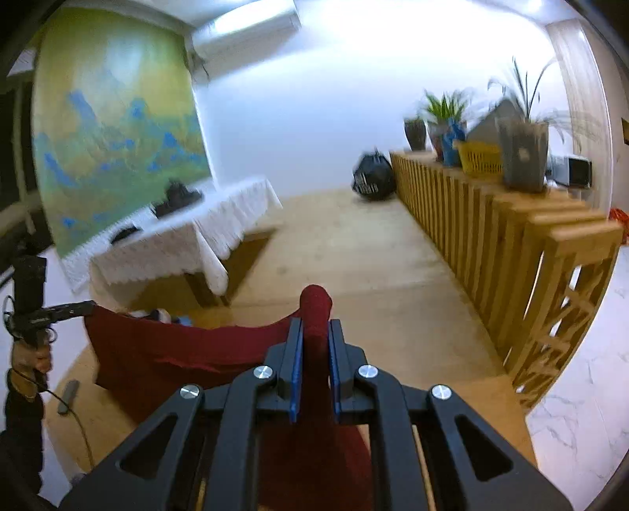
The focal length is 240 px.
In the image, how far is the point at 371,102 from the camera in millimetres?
1496

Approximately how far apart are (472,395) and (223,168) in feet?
7.037

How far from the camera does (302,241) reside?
1067mm

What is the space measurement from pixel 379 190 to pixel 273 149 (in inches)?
37.00

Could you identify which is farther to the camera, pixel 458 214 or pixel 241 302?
pixel 241 302

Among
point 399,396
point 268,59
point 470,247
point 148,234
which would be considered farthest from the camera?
point 268,59

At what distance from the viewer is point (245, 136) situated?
1726 mm

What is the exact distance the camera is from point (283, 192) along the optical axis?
1.922m

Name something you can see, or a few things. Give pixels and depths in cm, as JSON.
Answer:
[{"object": "floor", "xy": [374, 256], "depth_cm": 81.5}]

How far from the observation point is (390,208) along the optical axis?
4.048 ft

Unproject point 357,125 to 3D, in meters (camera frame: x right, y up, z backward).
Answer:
(0.321, 1.020, -1.599)

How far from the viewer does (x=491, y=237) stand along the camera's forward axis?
1.297ft

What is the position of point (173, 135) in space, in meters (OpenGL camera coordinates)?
(-1.009, 0.892, -1.343)

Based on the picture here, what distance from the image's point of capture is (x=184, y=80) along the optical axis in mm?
1359

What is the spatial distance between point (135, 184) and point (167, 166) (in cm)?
33.7

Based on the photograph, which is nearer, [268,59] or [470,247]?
[470,247]

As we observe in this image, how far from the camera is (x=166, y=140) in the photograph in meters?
1.271

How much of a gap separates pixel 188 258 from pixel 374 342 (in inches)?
22.32
